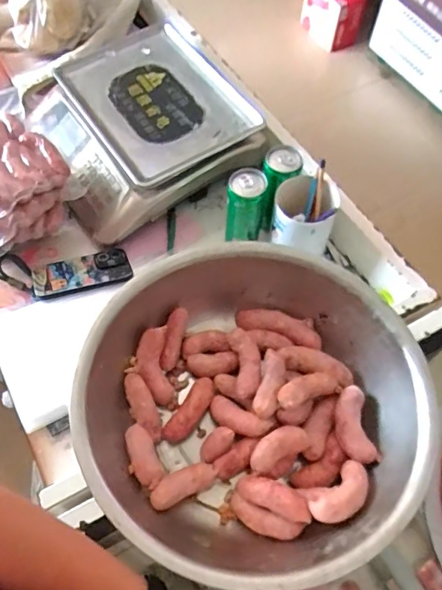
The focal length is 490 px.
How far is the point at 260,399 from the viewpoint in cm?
55.2

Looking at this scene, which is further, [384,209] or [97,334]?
[384,209]

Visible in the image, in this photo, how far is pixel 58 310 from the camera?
0.739 m

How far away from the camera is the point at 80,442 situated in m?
0.474

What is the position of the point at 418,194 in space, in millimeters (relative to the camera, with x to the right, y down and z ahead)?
(815, -407, 2171)

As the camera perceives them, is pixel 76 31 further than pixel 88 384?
Yes

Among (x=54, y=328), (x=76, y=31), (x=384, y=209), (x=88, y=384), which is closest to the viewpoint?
(x=88, y=384)

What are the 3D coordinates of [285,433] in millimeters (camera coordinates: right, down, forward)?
(71, 158, 543)

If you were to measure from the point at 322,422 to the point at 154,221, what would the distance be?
434 mm

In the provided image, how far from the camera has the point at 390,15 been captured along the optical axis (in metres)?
2.315

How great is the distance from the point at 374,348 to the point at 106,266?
42.7 cm

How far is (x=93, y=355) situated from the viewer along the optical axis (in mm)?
539

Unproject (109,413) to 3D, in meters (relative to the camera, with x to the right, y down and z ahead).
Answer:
(-0.134, 0.142, 0.557)

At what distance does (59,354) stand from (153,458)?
27.0 centimetres

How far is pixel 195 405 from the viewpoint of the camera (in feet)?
1.894

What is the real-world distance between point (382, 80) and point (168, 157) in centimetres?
197.3

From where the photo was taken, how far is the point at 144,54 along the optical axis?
3.028 feet

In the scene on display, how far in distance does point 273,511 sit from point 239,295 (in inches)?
10.76

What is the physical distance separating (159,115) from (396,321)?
0.531 m

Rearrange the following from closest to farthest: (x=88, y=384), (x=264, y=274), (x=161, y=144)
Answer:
1. (x=88, y=384)
2. (x=264, y=274)
3. (x=161, y=144)

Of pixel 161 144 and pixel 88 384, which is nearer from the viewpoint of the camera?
pixel 88 384

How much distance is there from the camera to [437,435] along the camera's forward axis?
1.656ft

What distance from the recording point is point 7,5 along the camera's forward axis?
38.40 inches
